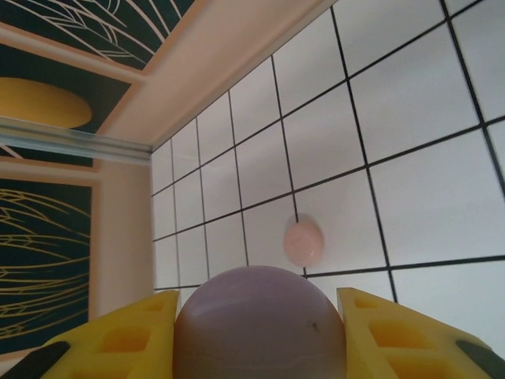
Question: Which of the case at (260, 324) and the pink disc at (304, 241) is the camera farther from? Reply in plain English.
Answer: Looks like the pink disc.

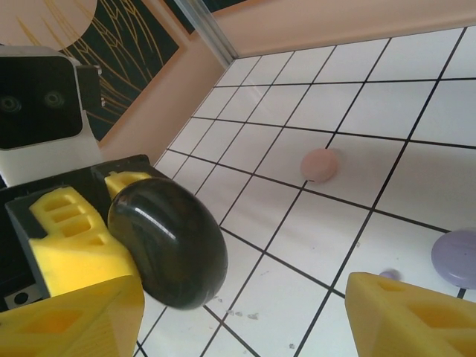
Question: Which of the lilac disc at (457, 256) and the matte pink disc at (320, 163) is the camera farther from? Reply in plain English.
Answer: Looks like the matte pink disc.

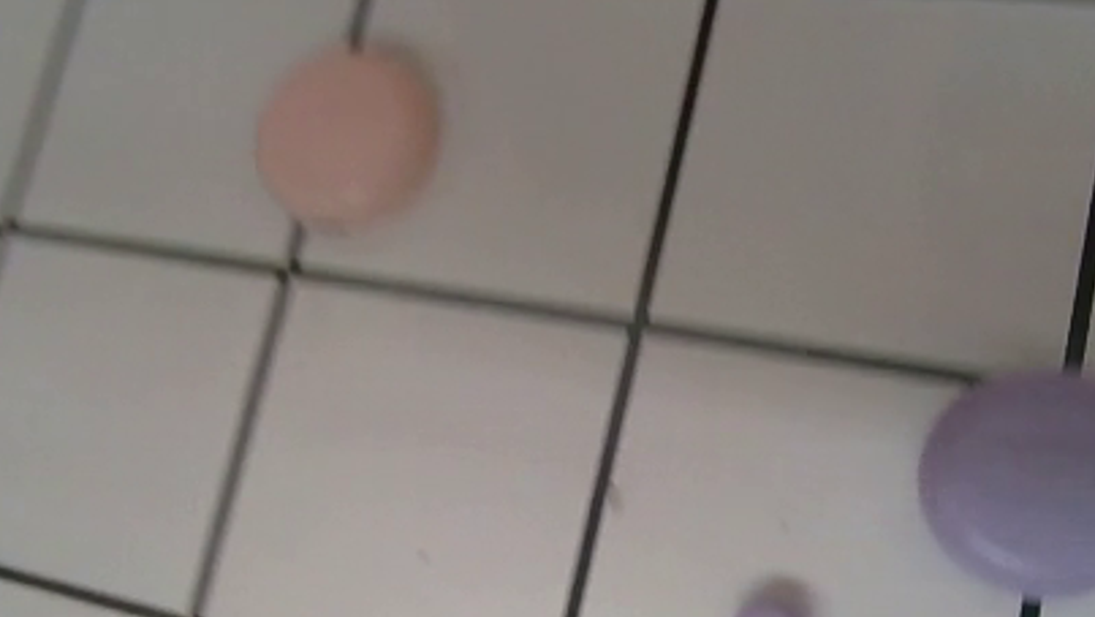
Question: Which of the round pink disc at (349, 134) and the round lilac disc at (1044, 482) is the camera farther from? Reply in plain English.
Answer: Looks like the round pink disc.

